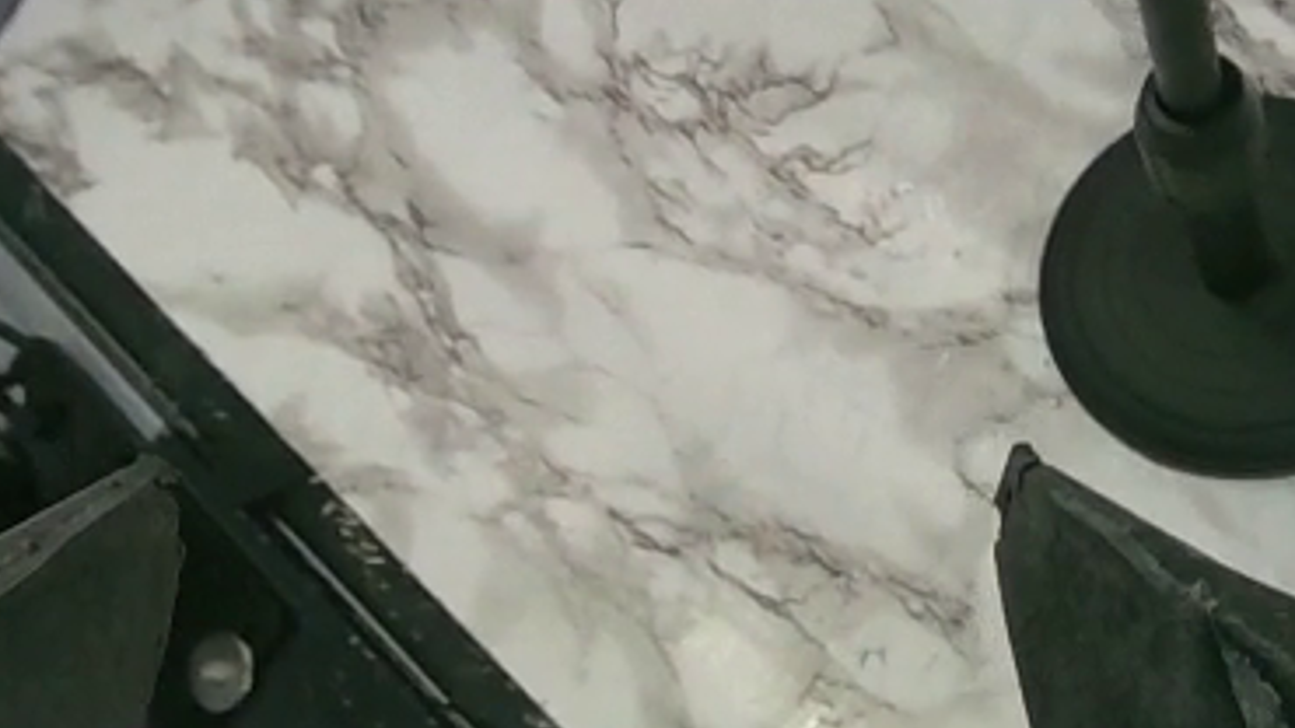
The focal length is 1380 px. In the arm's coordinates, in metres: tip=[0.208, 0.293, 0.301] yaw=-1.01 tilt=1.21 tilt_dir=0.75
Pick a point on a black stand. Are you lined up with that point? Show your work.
Black stand: at (1247, 260)
Spot straight below the gripper: (1058, 644)
Gap right in the image ≈ 0.065 m
Gap up in the image ≈ 0.092 m
Image right, in the arm's axes = (cos(yaw), sin(yaw)) = (cos(-1.01), sin(-1.01)) = (0.532, -0.847)
Image up, in the arm's axes = (-sin(yaw), cos(yaw)) = (0.847, 0.532)
Move = gap right * image right + gap up * image up = 0.065 * (0.532, -0.847) + 0.092 * (0.847, 0.532) = (0.113, -0.006) m
Goal = tip + move = (0.208, 0.293) + (0.113, -0.006) = (0.321, 0.287) m
Length of the move = sqrt(0.113^2 + (-0.006)^2) = 0.113 m
Lined up (within 0.02 m)? 0.113 >= 0.02, so no
